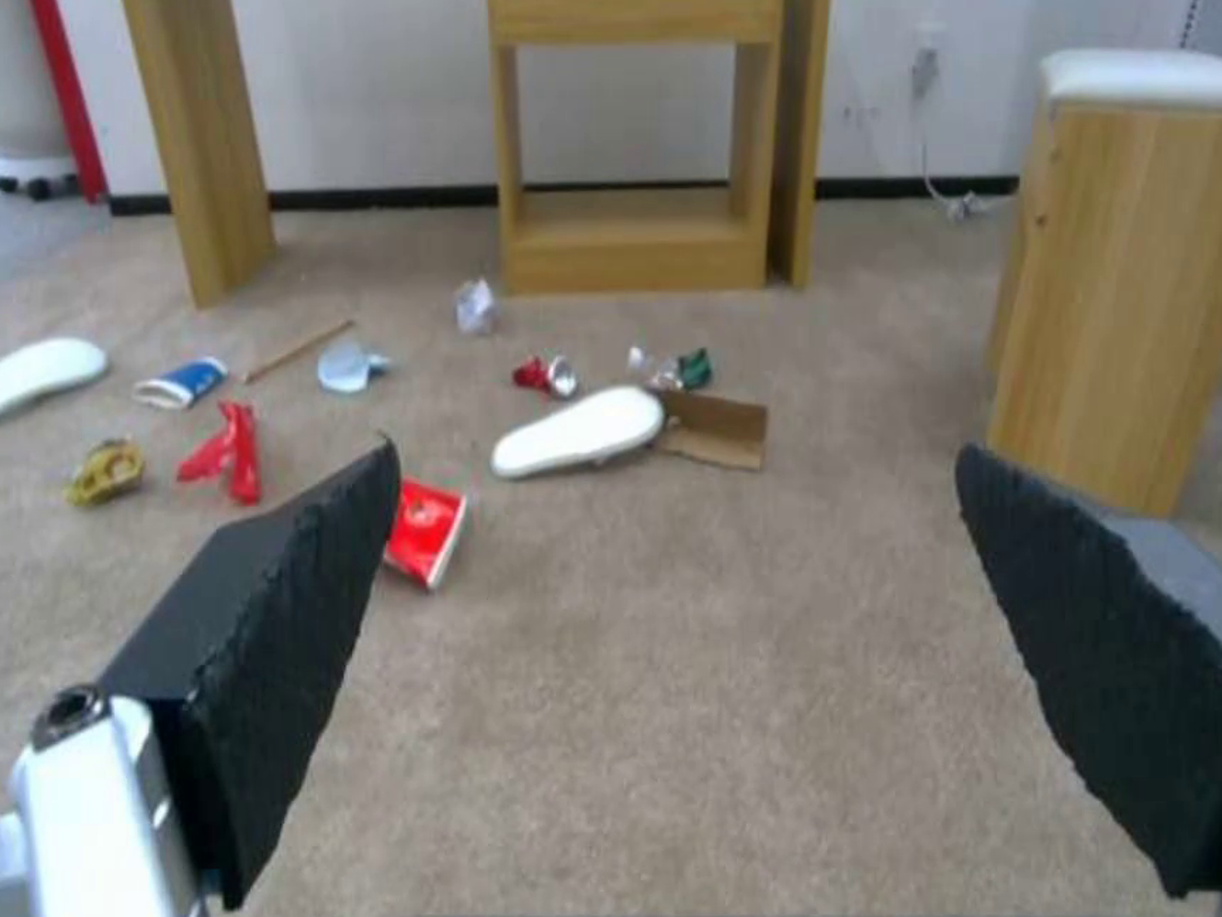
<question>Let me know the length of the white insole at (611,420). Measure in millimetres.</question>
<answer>257 mm.</answer>
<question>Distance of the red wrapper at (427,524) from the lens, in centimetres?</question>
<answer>84.4 cm.</answer>
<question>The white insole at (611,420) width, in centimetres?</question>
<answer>8.4 cm.</answer>
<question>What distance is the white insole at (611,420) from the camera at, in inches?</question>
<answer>39.3 in.</answer>
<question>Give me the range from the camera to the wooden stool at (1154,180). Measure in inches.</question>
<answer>30.8 in.</answer>
